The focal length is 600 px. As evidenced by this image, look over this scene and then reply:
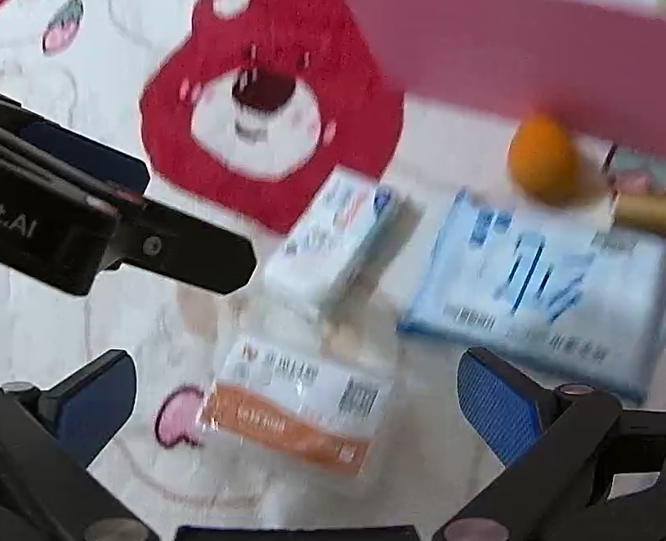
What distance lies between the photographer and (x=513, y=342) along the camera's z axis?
0.28m

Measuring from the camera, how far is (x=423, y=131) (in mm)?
371

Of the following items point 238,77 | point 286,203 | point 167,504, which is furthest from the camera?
point 238,77

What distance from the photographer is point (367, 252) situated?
0.34m

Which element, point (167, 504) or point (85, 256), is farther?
point (167, 504)

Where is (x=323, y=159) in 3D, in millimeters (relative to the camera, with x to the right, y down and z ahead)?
(-6, -70, 384)

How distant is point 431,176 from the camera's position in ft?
1.16

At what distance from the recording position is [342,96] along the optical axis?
401mm

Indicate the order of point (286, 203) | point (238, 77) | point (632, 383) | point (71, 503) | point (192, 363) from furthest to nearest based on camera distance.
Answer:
1. point (238, 77)
2. point (286, 203)
3. point (192, 363)
4. point (632, 383)
5. point (71, 503)

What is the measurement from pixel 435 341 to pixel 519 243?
2.55 inches

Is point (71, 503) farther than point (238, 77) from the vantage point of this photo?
No

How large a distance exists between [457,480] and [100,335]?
0.763 feet

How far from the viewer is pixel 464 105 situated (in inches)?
14.22

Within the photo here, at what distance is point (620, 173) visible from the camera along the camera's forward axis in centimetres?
31.4

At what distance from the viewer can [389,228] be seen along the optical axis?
34.6 cm

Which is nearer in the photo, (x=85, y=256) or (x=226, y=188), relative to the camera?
(x=85, y=256)

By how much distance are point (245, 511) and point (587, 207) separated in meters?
0.24

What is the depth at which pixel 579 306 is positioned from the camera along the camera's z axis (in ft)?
0.91

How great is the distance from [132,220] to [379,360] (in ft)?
0.59

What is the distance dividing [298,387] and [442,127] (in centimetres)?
18.7

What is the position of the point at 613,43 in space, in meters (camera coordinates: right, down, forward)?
(0.129, -0.100, 0.244)

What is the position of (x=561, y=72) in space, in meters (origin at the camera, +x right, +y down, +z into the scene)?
(0.118, -0.098, 0.284)

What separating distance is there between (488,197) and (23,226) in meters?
0.27
